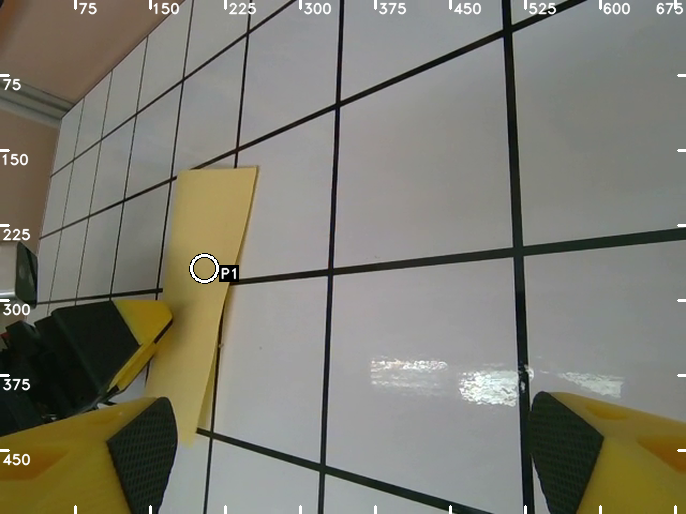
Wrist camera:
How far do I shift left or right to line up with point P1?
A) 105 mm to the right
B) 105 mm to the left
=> B
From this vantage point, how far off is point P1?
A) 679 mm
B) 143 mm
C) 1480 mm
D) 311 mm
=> D
